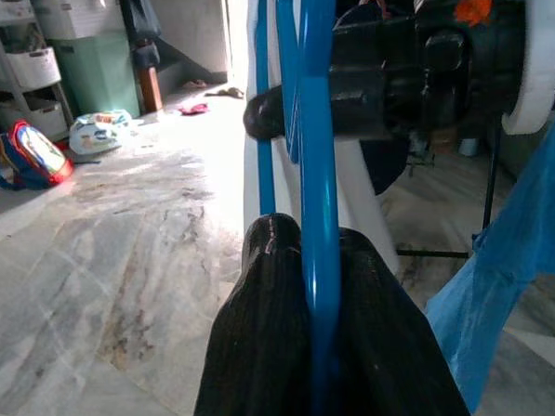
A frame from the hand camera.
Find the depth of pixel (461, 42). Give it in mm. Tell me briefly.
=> 145 mm from the camera.
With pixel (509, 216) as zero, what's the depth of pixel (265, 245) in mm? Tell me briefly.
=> Around -524 mm, I think.
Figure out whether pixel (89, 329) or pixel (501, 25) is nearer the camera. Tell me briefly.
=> That's pixel (501, 25).
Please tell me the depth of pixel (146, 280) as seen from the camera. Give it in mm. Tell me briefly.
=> Depth: 1172 mm.
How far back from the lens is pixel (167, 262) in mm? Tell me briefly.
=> Around 1249 mm.
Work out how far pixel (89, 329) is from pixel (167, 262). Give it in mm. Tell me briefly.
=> Around 310 mm, point to point.
